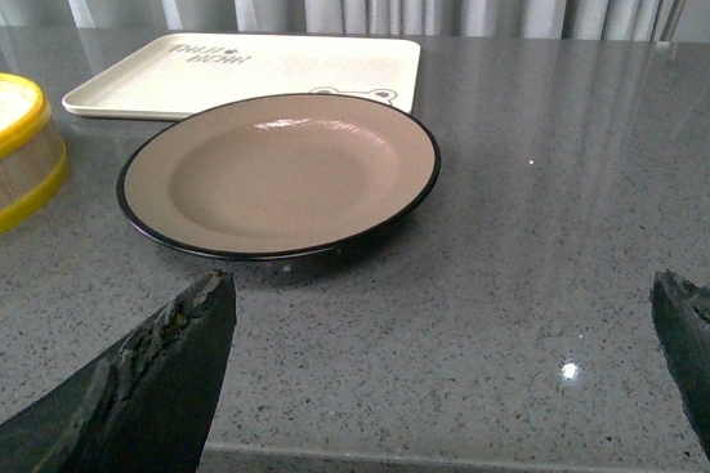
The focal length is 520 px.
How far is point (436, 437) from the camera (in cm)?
23.9
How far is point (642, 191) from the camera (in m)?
0.422
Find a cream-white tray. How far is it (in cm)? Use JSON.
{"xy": [235, 67], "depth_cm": 67.1}
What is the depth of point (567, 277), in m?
0.334
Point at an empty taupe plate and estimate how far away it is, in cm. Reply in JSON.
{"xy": [403, 132], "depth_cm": 41.7}
